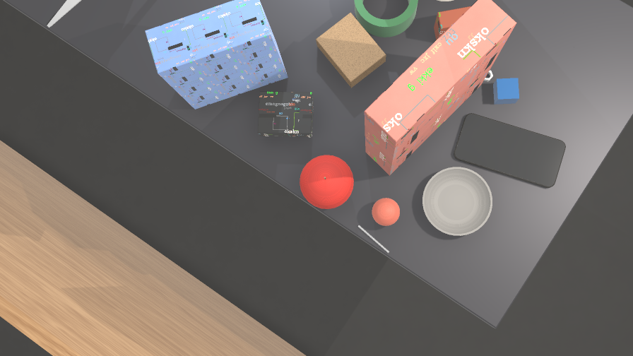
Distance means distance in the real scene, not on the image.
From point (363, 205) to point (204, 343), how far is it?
436 mm

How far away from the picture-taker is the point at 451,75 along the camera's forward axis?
849mm

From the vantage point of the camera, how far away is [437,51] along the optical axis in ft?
2.804

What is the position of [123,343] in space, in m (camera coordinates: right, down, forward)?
(-0.273, 0.234, 1.008)

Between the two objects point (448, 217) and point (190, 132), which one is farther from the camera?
point (190, 132)

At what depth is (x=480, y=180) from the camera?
1.091 meters

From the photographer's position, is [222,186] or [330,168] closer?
[330,168]

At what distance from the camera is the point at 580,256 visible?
192.7cm

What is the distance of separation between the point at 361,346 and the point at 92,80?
109.2cm

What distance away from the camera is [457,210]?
110.1 cm

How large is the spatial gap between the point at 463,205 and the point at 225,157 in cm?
106.0

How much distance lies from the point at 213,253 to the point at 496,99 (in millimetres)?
1112

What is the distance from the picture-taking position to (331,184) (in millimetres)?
1050

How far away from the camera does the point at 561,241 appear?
6.352ft

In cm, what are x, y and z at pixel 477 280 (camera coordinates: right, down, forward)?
(24.5, 15.7, 108.8)

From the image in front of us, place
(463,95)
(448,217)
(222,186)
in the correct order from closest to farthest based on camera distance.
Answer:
(463,95), (448,217), (222,186)

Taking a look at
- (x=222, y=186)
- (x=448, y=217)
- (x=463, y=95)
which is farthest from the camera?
(x=222, y=186)

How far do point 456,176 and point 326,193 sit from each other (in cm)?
21.1

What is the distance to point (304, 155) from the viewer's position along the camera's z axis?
3.723ft

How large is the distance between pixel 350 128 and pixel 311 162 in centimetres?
10.5

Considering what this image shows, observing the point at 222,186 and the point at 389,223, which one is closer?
the point at 389,223

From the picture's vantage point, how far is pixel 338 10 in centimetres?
116.4

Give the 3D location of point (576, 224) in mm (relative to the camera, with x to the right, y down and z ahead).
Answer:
(706, 126, 1939)
